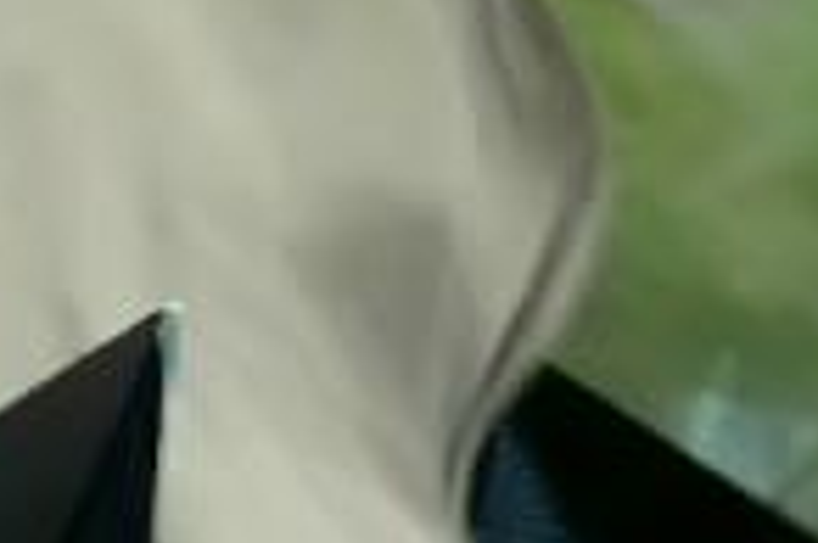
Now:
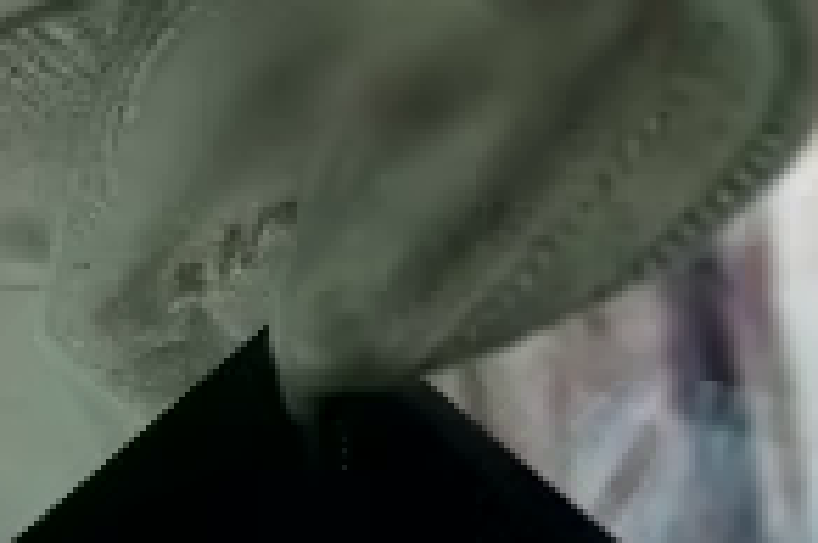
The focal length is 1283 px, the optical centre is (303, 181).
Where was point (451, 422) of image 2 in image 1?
on the gripper
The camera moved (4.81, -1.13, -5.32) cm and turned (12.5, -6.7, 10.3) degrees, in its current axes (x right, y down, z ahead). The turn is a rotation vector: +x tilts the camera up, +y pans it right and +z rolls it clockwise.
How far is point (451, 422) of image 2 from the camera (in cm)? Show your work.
Match in image 1: it moves with the camera, so can't triangulate
Estimated depth ≈ 15.6 cm
